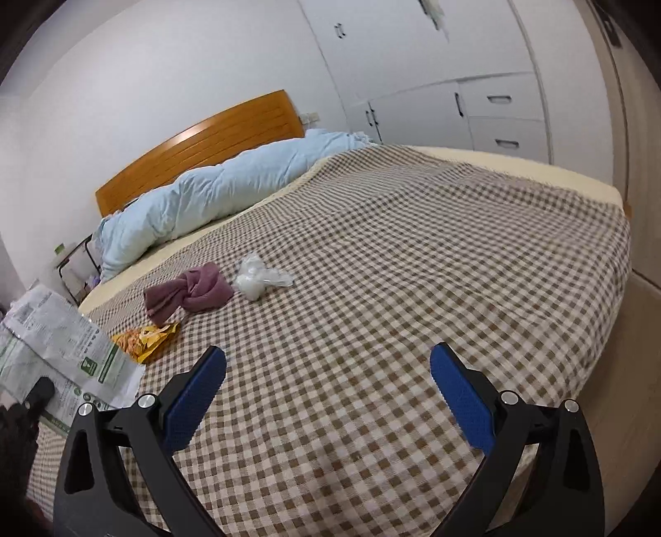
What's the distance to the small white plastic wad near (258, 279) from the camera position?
0.322 metres
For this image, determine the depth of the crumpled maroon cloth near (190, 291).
0.330 metres
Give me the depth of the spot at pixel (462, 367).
0.084 metres
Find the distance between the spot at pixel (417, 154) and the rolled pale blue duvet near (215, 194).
0.660 metres
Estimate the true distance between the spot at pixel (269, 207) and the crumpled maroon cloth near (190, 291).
0.450 metres
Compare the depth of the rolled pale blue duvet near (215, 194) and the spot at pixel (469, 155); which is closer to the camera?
the spot at pixel (469, 155)
